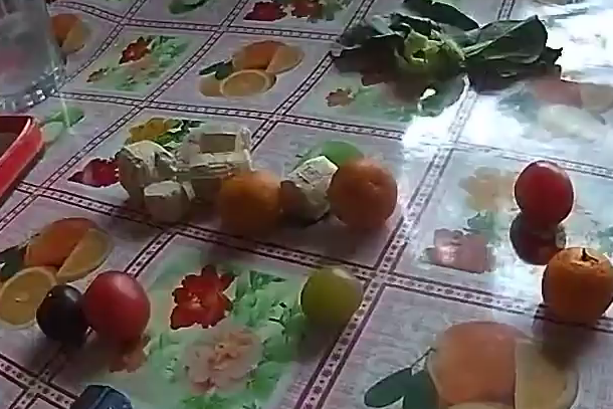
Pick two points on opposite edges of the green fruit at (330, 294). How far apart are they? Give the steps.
Actual size ≈ 2.7 cm
Edges: (316, 324), (344, 269)
Apparent size = √((344 - 316)² + (324 - 269)²) = 62 px
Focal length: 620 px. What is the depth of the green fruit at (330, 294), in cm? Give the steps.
Distance from the camera = focal length × actual size / apparent size = 620 × 2.7 / 62 = 27.0 cm
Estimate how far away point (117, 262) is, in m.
0.314
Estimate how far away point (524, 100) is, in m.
0.422
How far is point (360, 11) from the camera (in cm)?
53.5
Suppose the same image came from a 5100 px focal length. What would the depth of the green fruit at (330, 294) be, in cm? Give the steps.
Distance from the camera = focal length × actual size / apparent size = 5100 × 2.7 / 62 = 222.1 cm
